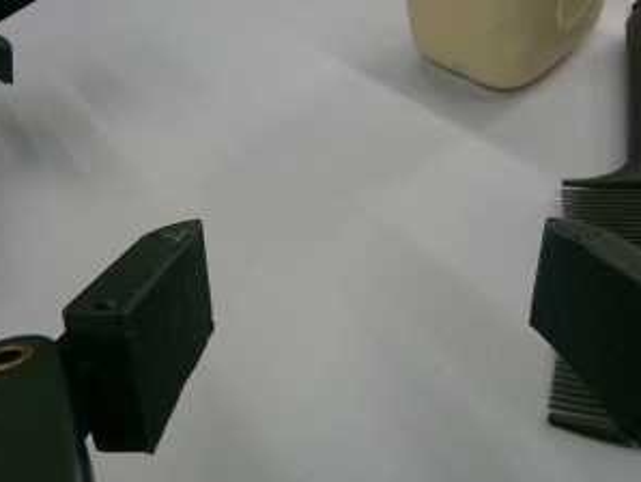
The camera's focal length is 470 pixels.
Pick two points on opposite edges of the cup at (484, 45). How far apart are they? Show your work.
Physical size: about 8.6 cm
Opposite edges: (414, 45), (579, 45)
Apparent size = 579 - 414 = 165 px
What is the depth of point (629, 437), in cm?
7.8
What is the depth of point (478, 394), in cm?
17.1
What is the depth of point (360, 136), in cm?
25.7
